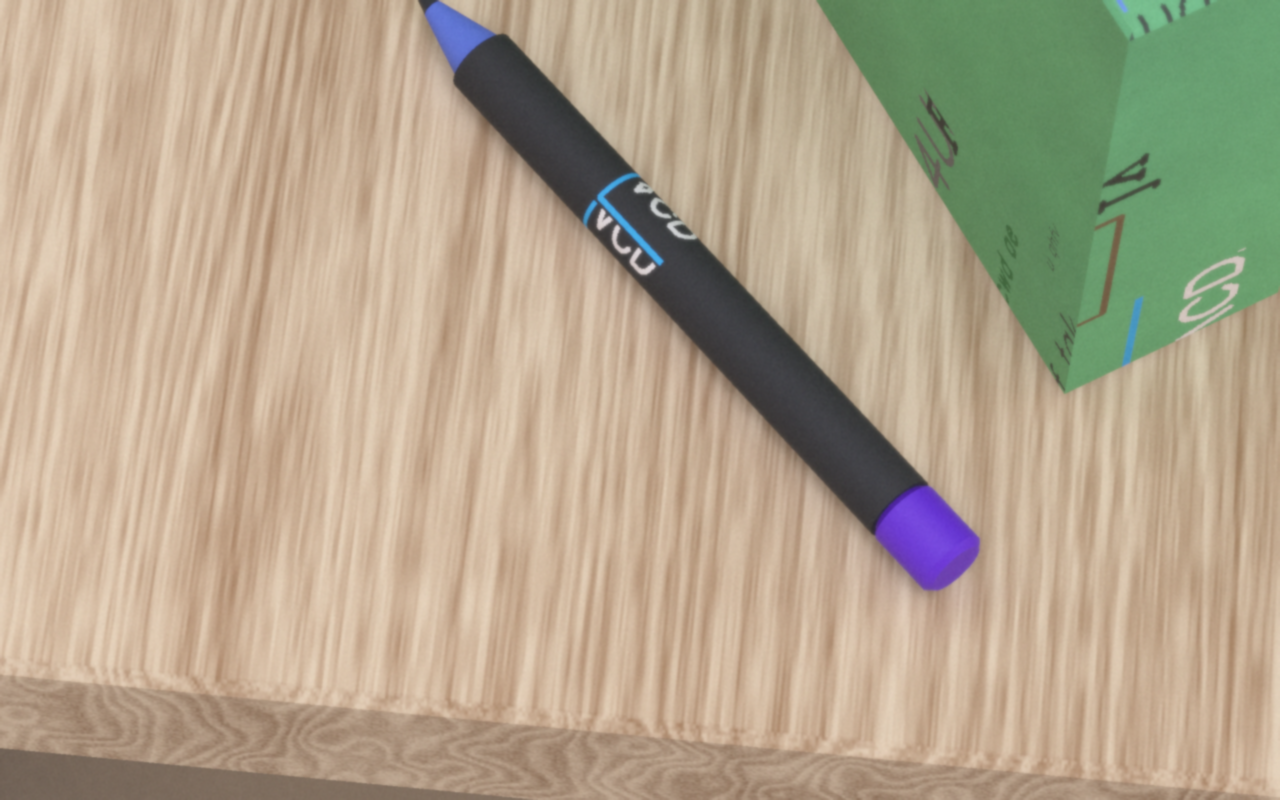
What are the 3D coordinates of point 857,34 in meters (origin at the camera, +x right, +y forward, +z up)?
(0.031, 0.799, 0.052)

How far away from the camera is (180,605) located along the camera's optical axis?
76.6cm

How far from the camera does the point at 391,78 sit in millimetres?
804

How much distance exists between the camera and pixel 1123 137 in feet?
2.36

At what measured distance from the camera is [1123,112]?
2.337 feet

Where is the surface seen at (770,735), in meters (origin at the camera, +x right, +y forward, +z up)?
(0.018, 0.760, -0.046)

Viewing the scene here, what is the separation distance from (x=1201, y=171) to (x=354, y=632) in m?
0.13

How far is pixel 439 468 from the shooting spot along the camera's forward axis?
30.57 inches

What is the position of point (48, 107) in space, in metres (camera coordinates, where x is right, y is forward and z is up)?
(-0.085, 0.801, 0.042)

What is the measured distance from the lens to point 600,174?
786 millimetres

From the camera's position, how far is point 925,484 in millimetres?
769

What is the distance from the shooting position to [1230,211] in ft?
2.48

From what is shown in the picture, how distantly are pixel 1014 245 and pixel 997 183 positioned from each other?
0.01m

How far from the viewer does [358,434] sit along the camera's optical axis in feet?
2.56

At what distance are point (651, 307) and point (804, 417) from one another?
3.2 centimetres
